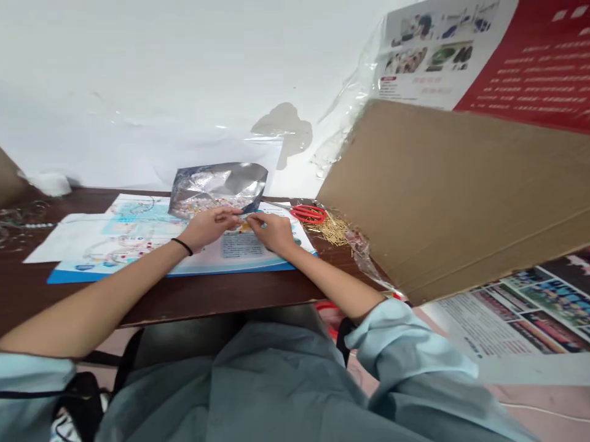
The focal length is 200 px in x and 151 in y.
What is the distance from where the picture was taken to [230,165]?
470 mm

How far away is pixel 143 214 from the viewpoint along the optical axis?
1.304 feet

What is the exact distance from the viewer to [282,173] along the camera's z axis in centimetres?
53.6

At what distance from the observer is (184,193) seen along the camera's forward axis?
443 millimetres

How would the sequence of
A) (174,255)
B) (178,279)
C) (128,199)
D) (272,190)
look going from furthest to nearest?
1. (272,190)
2. (128,199)
3. (178,279)
4. (174,255)

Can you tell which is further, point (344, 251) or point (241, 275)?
point (344, 251)

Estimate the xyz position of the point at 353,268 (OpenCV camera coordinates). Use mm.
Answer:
(121, 132, 418)

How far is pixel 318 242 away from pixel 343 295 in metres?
0.178

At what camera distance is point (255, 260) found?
364mm

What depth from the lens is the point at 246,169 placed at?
499 mm

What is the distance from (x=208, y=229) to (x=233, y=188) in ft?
0.782

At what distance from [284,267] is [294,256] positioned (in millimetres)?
42

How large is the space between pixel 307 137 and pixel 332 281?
0.427 meters

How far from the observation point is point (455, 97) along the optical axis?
30.6cm

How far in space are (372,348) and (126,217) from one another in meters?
0.514

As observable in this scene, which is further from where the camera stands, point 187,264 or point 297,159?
point 297,159

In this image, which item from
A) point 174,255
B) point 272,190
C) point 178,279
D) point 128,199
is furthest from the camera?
point 272,190

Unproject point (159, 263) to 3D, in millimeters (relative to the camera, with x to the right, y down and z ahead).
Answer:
(-187, 78, 256)

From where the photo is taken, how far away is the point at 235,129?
41.7 cm

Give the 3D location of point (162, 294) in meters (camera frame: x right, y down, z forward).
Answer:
(-0.199, 0.147, 0.280)

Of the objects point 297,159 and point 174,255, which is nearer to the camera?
point 174,255

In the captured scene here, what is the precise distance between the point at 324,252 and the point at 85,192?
610mm

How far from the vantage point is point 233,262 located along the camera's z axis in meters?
0.348
